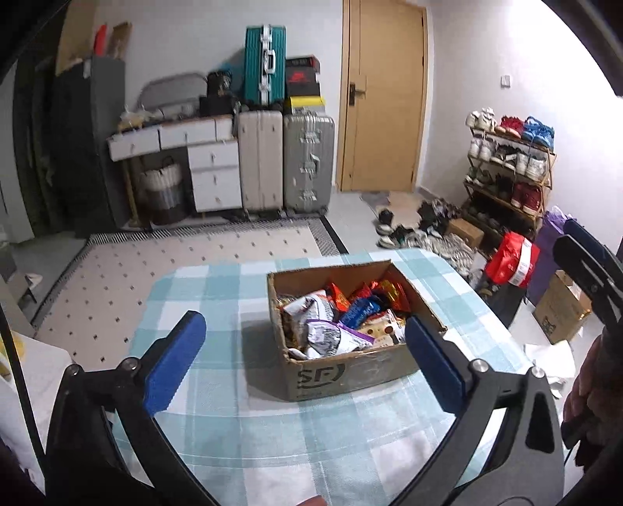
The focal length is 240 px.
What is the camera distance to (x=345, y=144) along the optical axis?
2.321 meters

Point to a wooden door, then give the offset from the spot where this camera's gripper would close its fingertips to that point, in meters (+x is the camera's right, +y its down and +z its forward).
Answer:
[386,93], offset (0.864, -1.675, 1.968)

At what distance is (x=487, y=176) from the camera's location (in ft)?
5.417

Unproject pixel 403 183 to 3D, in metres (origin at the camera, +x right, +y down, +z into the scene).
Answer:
(1.205, -0.781, 2.706)

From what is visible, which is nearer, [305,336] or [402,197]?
[305,336]

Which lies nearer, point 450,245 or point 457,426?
point 457,426

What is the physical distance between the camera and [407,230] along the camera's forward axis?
1714mm

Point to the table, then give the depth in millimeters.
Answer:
[218, 428], 280 millimeters

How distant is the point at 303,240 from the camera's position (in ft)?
5.867

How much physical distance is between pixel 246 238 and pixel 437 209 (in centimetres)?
172.3

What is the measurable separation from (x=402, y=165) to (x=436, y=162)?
0.423 m

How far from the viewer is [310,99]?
1.706m

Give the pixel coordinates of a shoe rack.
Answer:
(510, 164)

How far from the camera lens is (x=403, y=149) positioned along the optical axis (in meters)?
2.474

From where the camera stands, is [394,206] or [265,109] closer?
[265,109]

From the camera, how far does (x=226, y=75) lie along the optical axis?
1.392m

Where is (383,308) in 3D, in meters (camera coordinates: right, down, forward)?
(0.140, 0.110, 0.410)

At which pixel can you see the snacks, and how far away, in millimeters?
(343, 307), 395 millimeters

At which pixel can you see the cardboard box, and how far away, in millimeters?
(351,374), 304 millimeters

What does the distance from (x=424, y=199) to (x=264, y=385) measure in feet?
9.195

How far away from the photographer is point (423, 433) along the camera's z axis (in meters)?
0.280

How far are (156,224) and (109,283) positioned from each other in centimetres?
73.3
